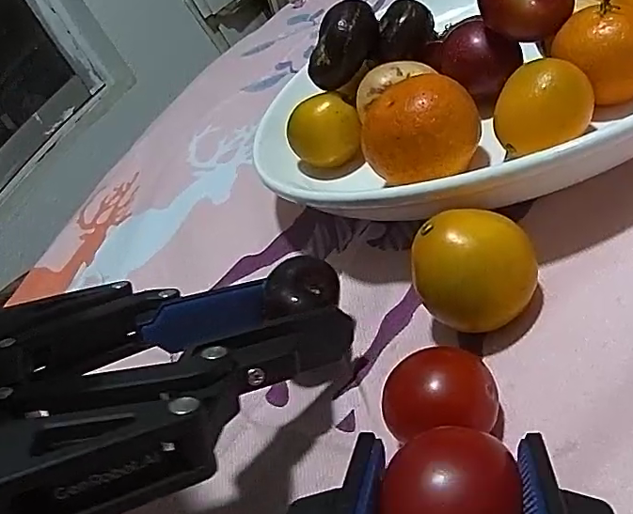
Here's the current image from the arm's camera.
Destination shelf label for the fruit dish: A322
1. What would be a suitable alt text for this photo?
Robot grippers handle small round produce on a patterned pink tablecloth beside a white dish of fruit.
2. Looking from the camera, how much further away is pixel (314, 126) than pixel (406, 362)?
12.0cm more distance.
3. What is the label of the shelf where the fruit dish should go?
The fruit dish should go to shelf A322.
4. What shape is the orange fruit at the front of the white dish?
It is round, like a ball.
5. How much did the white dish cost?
The photo can't tell us what the white dish cost.
6. Work out how far pixel (593, 268) is from the camera's viewpoint.
Roughly 16.9cm from the viewpoint.
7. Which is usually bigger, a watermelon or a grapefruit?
A watermelon
